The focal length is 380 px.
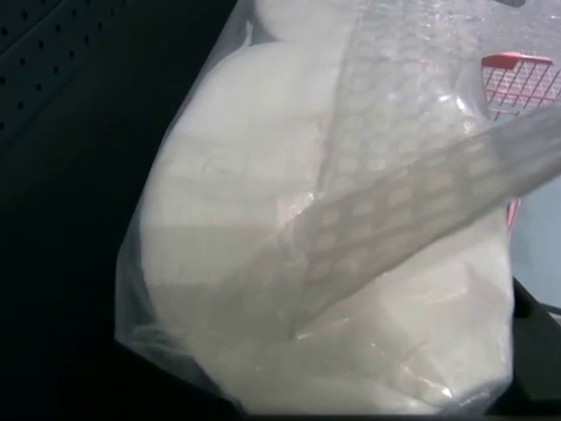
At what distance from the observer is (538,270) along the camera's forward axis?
103.5cm

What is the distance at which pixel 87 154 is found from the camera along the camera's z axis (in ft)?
1.053

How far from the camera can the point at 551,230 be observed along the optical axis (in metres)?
1.088

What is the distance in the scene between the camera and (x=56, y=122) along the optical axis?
1.076 ft

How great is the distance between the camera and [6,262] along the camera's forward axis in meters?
0.268

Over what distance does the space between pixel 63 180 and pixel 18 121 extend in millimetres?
64

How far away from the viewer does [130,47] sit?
377 mm

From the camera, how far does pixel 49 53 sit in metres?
0.328

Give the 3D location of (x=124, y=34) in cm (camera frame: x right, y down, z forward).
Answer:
(-15.6, -17.6, 38.4)

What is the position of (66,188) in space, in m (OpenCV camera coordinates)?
(-0.169, -0.017, 0.303)

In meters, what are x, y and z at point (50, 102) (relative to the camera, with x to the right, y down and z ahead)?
(-0.200, -0.094, 0.335)

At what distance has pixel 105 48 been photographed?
37.3cm

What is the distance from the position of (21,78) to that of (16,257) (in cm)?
14.6

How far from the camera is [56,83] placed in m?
0.339
